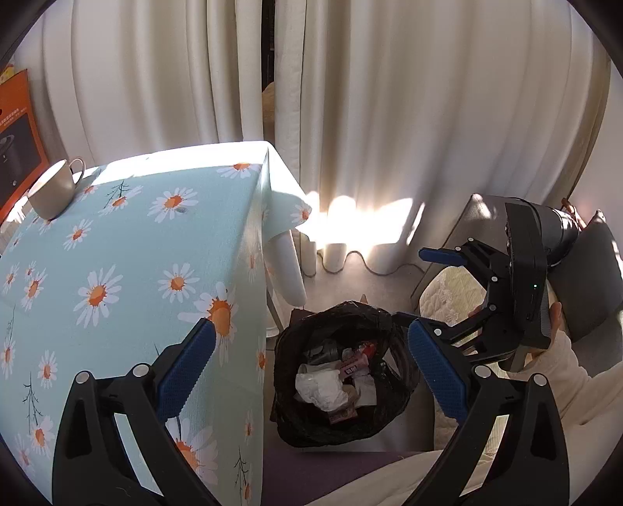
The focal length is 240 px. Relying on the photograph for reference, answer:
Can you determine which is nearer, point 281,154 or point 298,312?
point 298,312

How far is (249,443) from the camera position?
0.595ft

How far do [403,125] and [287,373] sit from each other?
730 mm

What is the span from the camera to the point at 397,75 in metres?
0.519

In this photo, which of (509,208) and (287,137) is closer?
(509,208)

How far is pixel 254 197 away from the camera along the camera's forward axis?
0.259 meters

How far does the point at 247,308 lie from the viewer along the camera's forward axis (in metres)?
0.224

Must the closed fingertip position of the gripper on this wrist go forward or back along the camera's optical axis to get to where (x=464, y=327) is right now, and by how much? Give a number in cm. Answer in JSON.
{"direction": "forward", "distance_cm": 3.6}

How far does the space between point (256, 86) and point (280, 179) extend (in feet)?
1.172

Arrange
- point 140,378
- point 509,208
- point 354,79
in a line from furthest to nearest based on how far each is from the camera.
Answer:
point 354,79, point 509,208, point 140,378

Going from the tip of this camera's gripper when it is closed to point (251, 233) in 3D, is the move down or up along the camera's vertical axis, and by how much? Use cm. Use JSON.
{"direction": "up", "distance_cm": 5.6}

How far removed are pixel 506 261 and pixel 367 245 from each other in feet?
2.775

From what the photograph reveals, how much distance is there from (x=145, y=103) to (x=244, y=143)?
1.656 feet

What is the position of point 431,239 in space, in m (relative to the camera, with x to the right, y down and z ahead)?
(0.510, -0.058, 0.930)

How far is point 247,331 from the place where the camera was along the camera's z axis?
0.217m

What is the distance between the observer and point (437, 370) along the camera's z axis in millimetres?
78

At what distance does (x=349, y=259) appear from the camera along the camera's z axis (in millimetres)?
1146

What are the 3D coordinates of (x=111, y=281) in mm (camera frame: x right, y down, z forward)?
(-183, 25, 163)

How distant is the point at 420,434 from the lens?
1.750ft

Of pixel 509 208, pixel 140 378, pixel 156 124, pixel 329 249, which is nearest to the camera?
pixel 140 378

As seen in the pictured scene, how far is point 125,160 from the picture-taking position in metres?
0.325

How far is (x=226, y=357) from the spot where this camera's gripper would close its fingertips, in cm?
7.6

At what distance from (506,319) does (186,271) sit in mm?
276

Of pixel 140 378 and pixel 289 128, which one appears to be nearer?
pixel 140 378

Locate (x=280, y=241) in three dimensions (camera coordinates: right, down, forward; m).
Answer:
(-0.060, -0.025, 0.480)

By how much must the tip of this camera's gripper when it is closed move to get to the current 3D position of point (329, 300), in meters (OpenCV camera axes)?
(0.079, 0.163, 0.872)

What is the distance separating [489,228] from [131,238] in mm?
698
